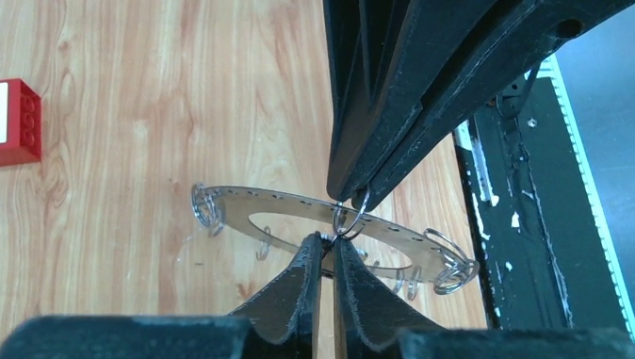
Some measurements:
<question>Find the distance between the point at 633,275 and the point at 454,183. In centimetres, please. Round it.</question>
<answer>about 19 cm</answer>
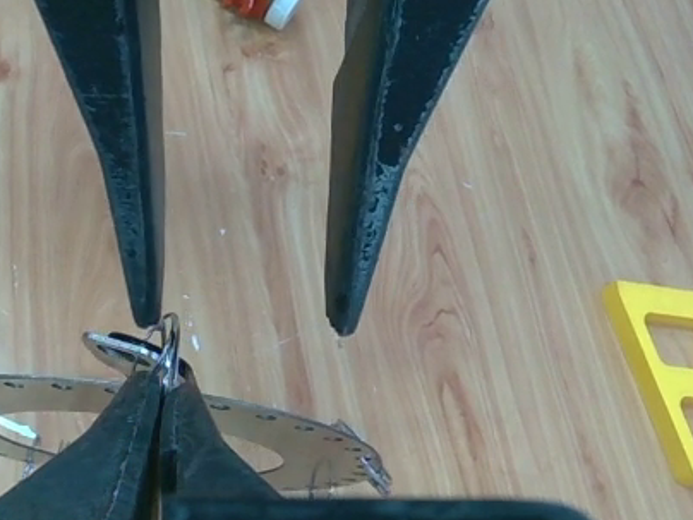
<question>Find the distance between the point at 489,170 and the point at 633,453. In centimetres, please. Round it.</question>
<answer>about 20 cm</answer>
